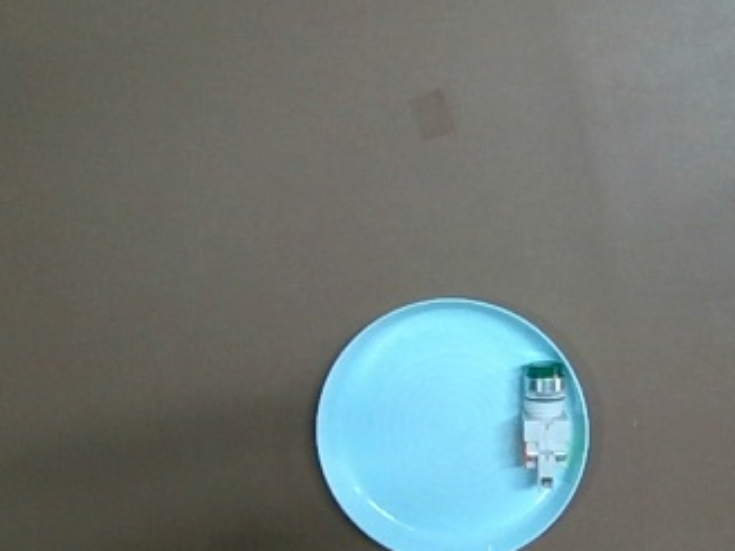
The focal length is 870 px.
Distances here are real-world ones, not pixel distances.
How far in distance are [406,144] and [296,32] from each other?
10.4 centimetres

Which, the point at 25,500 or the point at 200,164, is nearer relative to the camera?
the point at 200,164

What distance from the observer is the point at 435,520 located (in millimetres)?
601

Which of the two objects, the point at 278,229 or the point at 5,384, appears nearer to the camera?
the point at 278,229

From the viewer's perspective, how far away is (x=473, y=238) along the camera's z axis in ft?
1.922

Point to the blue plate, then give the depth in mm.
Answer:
(420, 440), 599 mm

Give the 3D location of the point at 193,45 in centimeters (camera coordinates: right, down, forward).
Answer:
(-11.5, -15.4, 60.7)

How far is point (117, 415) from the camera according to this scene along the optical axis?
63.7 cm

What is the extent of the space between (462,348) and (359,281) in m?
0.084

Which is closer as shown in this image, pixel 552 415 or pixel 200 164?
pixel 552 415

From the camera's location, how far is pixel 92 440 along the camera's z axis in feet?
2.103

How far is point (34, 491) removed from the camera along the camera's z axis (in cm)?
65.1

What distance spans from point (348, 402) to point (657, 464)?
0.218 metres

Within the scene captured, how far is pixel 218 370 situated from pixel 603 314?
26.9 centimetres

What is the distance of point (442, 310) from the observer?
0.588m

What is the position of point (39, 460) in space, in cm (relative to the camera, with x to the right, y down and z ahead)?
(-23.0, 13.1, 64.9)

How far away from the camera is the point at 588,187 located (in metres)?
0.570

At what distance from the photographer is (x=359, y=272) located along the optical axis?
0.600 metres
